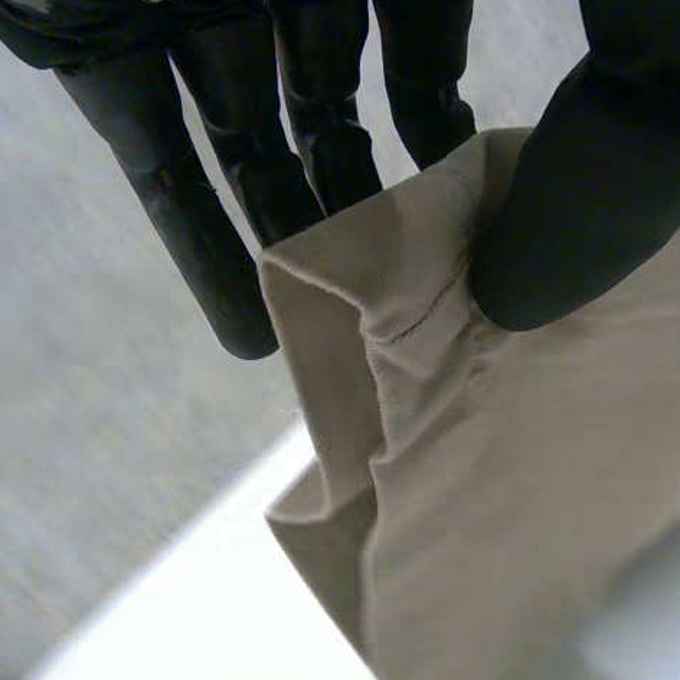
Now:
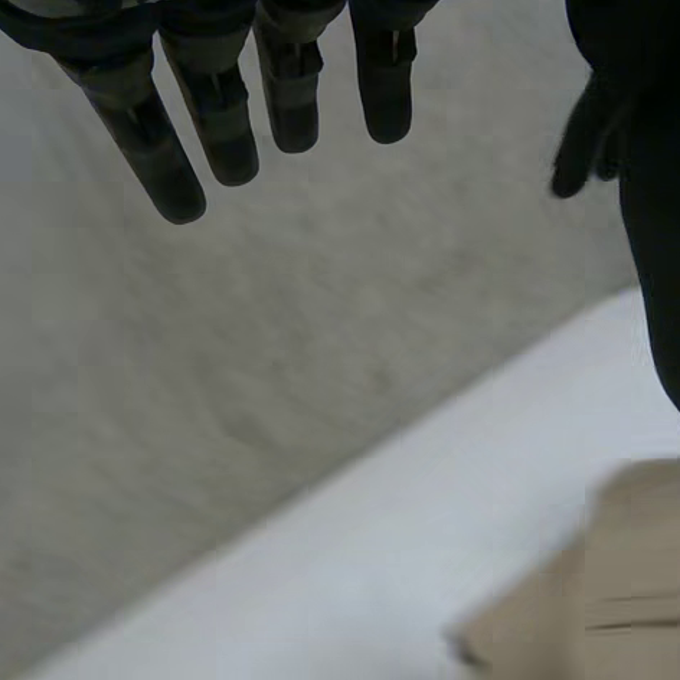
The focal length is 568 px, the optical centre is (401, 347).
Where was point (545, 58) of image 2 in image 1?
out of view
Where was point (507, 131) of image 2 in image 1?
out of view
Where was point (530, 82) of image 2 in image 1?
out of view
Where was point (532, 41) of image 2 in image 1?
out of view
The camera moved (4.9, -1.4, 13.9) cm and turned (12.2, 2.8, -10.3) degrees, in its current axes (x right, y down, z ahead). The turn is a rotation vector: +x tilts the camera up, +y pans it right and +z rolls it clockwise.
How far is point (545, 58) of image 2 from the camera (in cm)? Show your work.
Same point in image 1: out of view, so can't triangulate
Estimated depth ≈ 88.8 cm
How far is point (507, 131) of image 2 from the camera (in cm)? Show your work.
Same point in image 1: out of view, so can't triangulate
Estimated depth ≈ 84.4 cm
